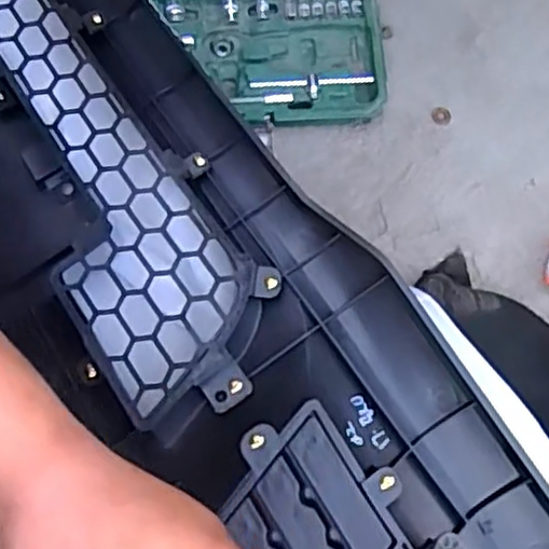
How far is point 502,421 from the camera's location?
514 millimetres

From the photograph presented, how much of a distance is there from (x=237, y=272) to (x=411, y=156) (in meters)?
0.21

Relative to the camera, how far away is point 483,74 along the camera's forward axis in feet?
2.11

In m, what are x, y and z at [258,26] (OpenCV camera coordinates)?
(-0.015, -0.228, 0.630)

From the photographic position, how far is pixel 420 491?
1.700 ft

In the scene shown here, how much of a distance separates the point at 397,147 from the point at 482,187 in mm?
82

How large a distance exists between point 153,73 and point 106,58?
0.04 m

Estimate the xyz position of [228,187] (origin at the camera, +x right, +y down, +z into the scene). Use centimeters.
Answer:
(-3.7, -7.3, 57.5)

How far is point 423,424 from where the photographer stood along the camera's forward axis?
537 mm

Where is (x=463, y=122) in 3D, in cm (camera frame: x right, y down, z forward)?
(17.1, -14.0, 63.4)

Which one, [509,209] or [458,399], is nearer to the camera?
[458,399]

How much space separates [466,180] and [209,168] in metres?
0.22

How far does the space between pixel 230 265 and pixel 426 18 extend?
1.050 feet

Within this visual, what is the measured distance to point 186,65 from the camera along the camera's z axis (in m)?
0.58

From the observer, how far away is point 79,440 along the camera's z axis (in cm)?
34.6

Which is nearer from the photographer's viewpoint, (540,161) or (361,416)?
(361,416)

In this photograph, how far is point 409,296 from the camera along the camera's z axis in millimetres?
538

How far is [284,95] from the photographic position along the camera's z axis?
2.003 ft

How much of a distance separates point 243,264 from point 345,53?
24.0 cm

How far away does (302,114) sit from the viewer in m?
0.61
